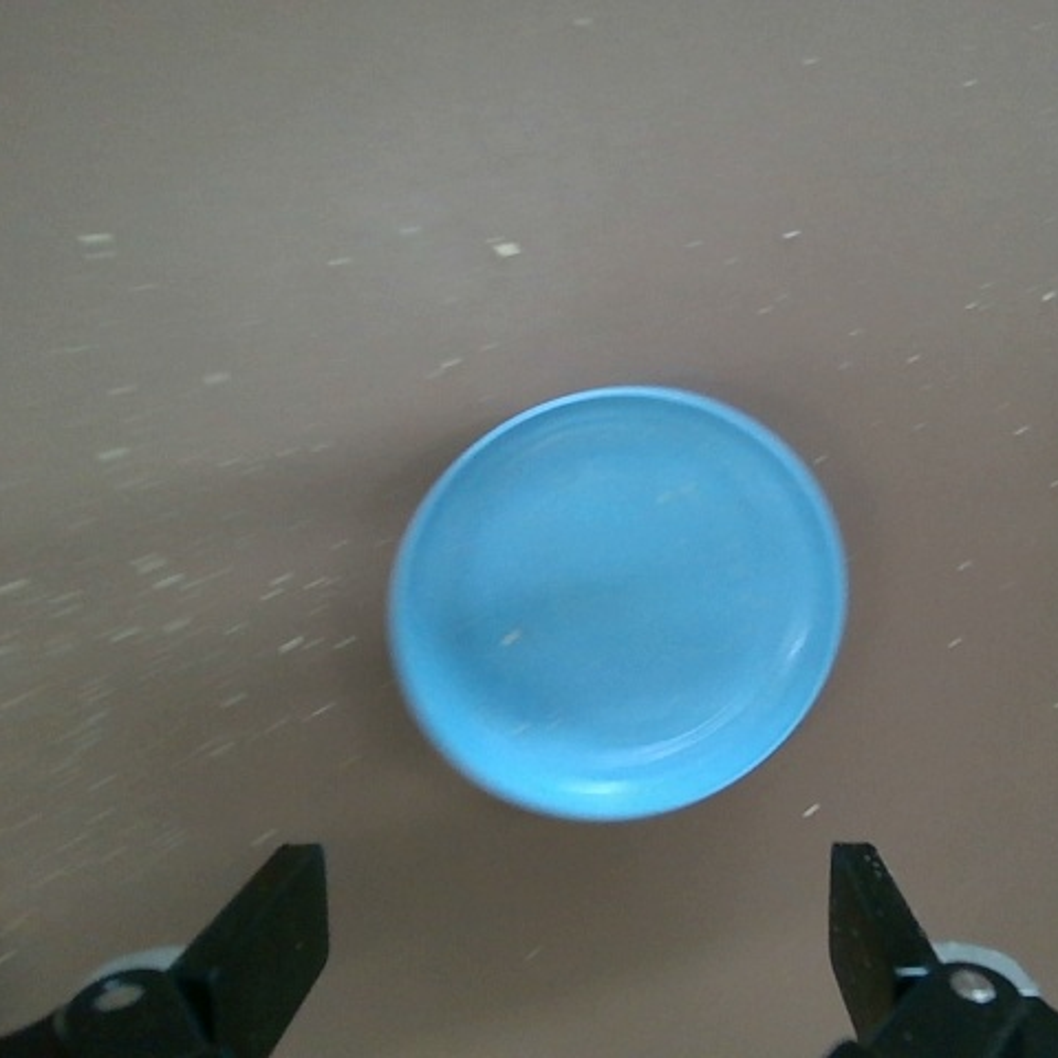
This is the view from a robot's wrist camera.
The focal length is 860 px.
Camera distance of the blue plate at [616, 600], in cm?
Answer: It's roughly 39.0 centimeters from the lens.
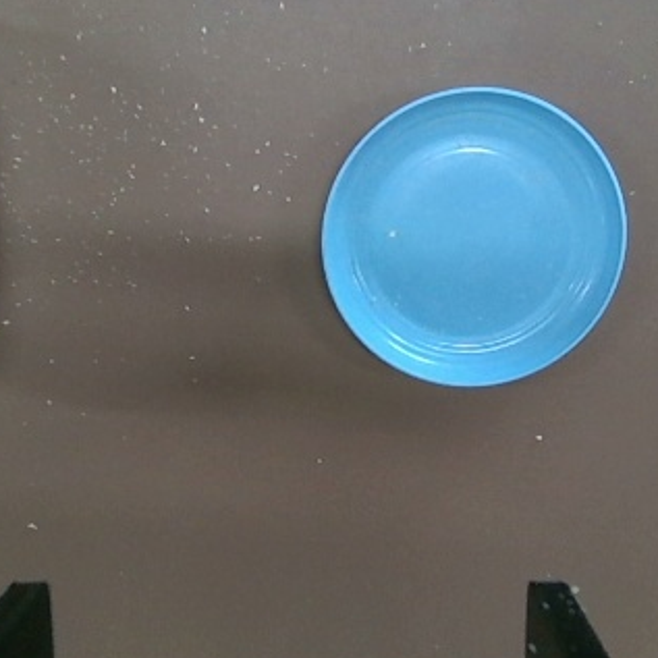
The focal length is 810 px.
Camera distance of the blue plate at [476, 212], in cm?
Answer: It's roughly 53.5 centimeters from the lens.
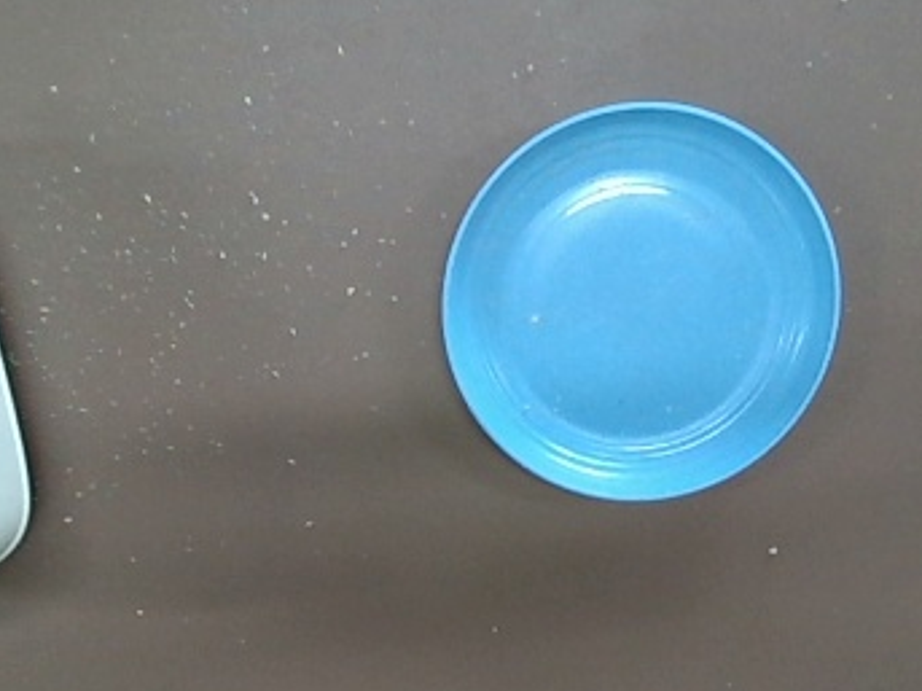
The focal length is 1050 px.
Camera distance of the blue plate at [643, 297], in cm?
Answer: It's roughly 53.3 centimeters from the lens.
